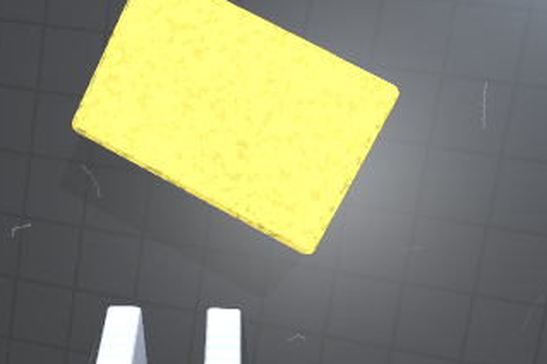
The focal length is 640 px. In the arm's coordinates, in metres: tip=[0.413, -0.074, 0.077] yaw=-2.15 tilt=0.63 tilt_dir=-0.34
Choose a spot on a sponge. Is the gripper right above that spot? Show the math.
Sponge: at (234, 109)
Where the gripper would land if it went straight down: (255, 268)
Offset right in the picture ≈ -0.004 m
Offset up in the picture ≈ 0.058 m
Picture right, in the arm's axes = (cos(yaw), sin(yaw)) = (cos(-2.15), sin(-2.15)) = (-0.547, -0.837)
Picture up, in the arm's axes = (-sin(yaw), cos(yaw)) = (0.837, -0.547)
Move = offset right * picture right + offset up * picture up = -0.004 * (-0.547, -0.837) + 0.058 * (0.837, -0.547) = (0.051, -0.028) m
Target = tip + move = (0.413, -0.074) + (0.051, -0.028) = (0.464, -0.102) m
Length of the move = sqrt(0.051^2 + (-0.028)^2) = 0.058 m
Lined up (within 0.02 m)? 0.058 >= 0.02, so no
